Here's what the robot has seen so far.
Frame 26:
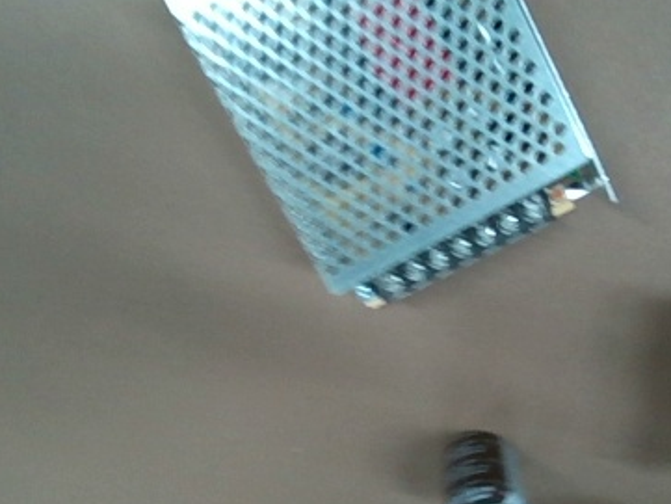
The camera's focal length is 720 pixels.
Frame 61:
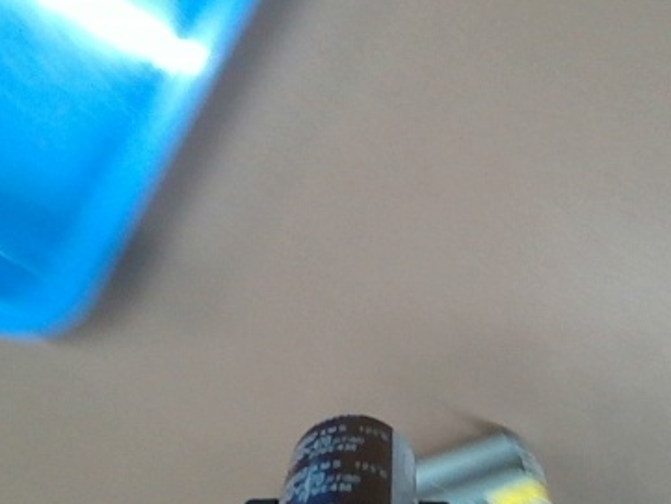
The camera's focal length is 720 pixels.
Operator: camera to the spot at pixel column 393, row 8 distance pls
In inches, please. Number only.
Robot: 12.9
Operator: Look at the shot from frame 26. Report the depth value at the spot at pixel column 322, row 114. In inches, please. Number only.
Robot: 9.2
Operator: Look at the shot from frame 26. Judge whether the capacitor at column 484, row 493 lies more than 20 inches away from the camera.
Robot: No.
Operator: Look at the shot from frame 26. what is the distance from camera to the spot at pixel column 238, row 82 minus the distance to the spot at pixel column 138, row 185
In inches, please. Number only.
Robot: -2.0
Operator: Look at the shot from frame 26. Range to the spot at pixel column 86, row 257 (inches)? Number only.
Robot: 11.7
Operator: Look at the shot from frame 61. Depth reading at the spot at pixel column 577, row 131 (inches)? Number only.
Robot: 13.0
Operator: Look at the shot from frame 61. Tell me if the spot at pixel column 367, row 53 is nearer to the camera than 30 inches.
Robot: Yes.
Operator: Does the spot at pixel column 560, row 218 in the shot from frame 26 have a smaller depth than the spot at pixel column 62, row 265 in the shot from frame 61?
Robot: Yes.
